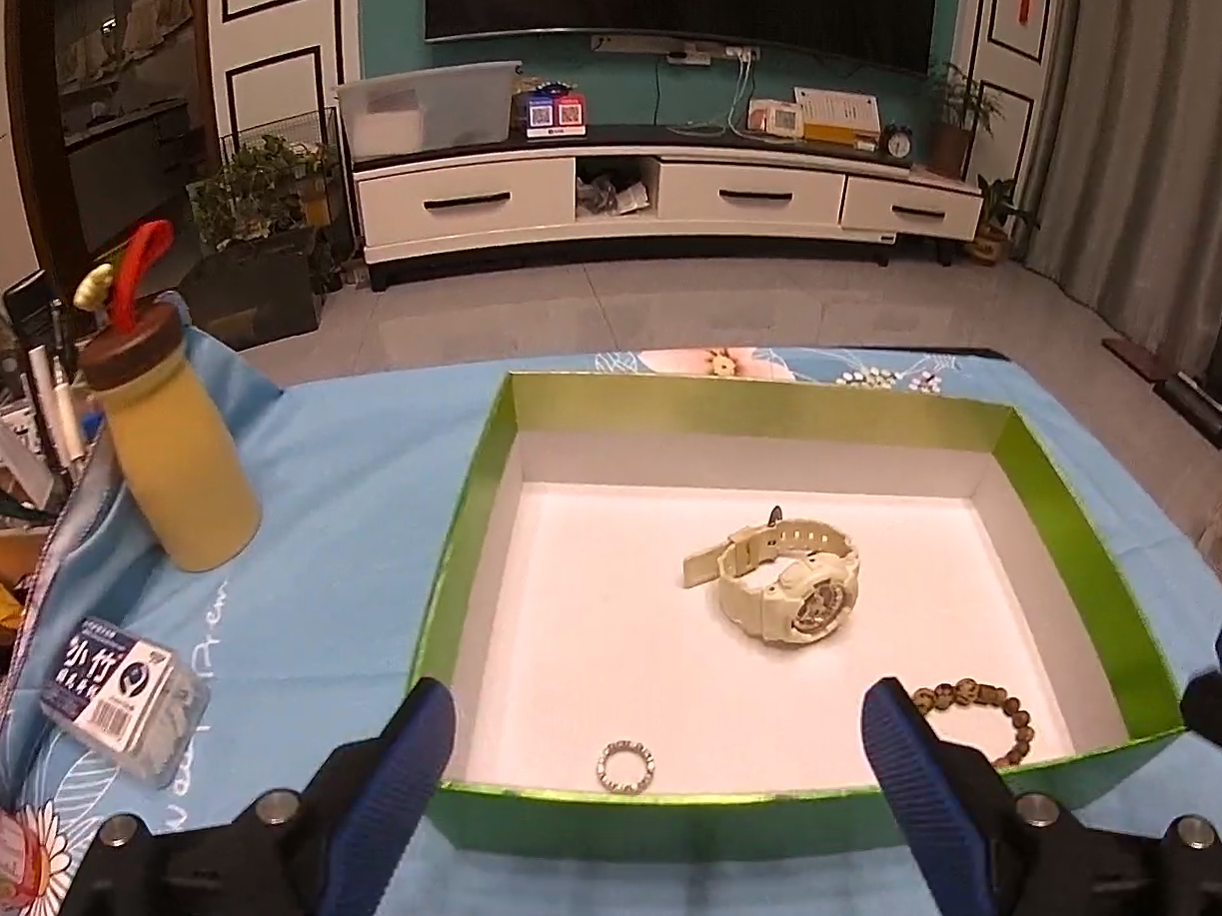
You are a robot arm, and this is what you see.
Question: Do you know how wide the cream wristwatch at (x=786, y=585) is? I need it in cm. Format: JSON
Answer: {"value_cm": 6.6}

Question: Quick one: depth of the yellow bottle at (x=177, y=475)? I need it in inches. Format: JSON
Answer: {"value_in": 9.6}

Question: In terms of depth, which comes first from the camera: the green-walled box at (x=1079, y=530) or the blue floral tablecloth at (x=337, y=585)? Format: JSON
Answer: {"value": "green-walled box"}

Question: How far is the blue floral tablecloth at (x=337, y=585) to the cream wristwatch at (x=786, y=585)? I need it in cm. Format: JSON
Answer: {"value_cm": 21.6}

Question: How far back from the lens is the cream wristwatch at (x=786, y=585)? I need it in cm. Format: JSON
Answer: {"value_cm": 24.7}

